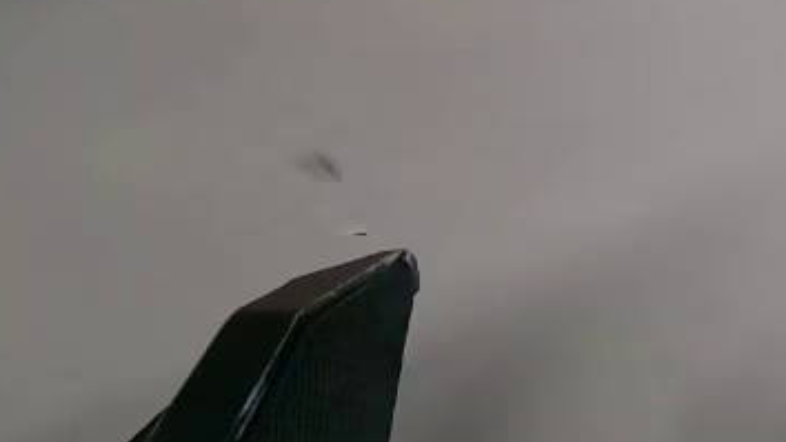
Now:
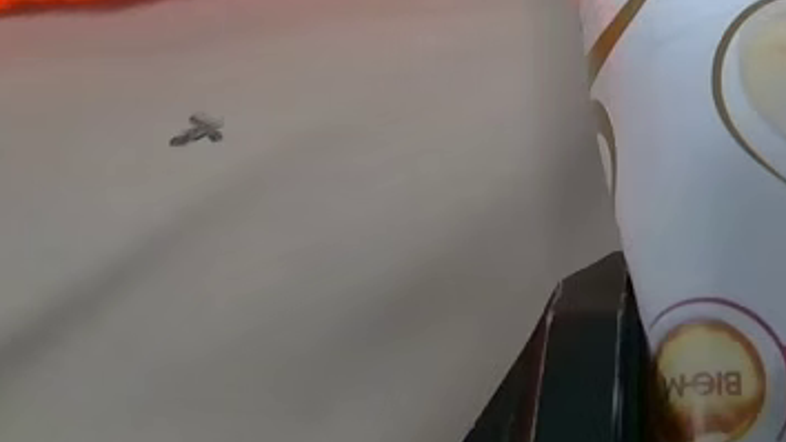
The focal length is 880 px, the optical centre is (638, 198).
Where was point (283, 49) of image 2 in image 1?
[382, 120]
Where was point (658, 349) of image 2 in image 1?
moved
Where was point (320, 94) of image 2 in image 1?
[407, 159]
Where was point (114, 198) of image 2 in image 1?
[241, 204]
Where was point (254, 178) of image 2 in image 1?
[348, 211]
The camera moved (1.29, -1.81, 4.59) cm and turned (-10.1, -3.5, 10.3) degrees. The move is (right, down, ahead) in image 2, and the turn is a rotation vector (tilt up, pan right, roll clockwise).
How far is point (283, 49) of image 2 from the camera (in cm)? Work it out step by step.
In image 1: (382, 120)
Lens distortion: small
Without the rotation = (382, 120) rotated by (10.1, 3.5, -10.3) degrees = (409, 6)
Shift in x = 409 - 283 = 126 px
Pixels from centre = 409 - 638 = -229 px
Depth = (focal length * move right - pixels from centre * move ahead) / shift = (880 * 1.29 - (-229) * 4.59) / 126 = (1135.2 - (-1051.11)) / 126 = 2186.31 / 126 = 17.4 cm
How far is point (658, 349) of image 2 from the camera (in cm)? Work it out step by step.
In image 1: it moved, so can't triangulate
Depth ~ 7.3 cm
